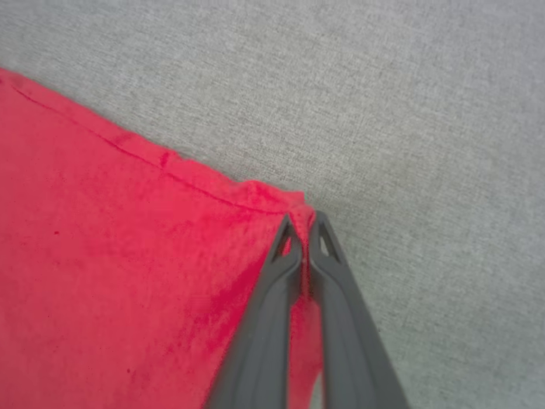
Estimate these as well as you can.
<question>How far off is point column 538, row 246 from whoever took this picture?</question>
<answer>Estimated at 13.0 cm.</answer>
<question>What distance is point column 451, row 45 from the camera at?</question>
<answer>Maybe 14.8 cm.</answer>
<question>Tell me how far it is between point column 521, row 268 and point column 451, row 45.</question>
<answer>About 12.6 cm.</answer>
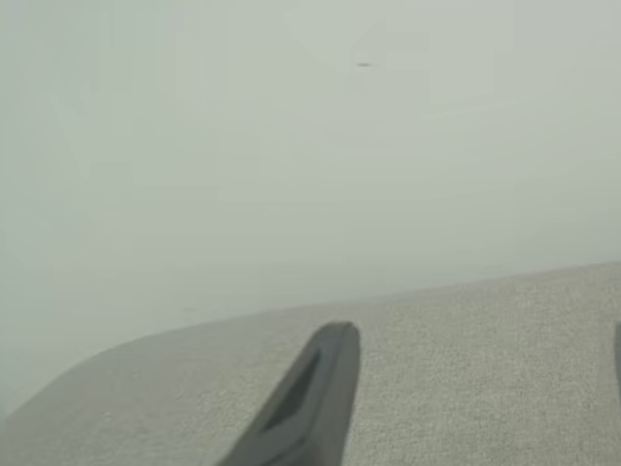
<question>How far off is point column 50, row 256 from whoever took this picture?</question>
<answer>Estimated at 86.0 cm.</answer>
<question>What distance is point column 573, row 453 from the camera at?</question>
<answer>Maybe 28.0 cm.</answer>
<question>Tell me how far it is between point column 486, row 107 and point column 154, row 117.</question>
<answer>About 34.2 cm.</answer>
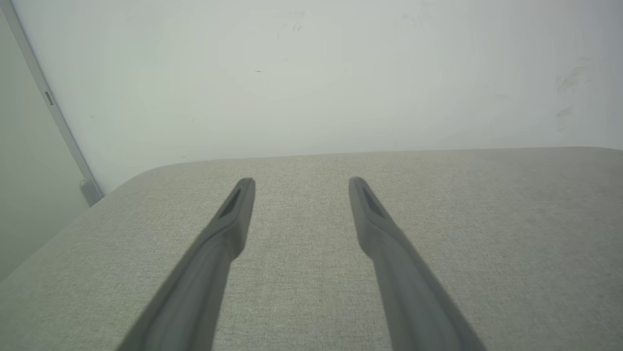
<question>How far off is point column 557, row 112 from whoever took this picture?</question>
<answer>Estimated at 65.4 cm.</answer>
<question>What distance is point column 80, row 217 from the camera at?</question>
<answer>Maybe 38.8 cm.</answer>
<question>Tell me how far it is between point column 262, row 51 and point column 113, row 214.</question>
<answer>About 47.4 cm.</answer>
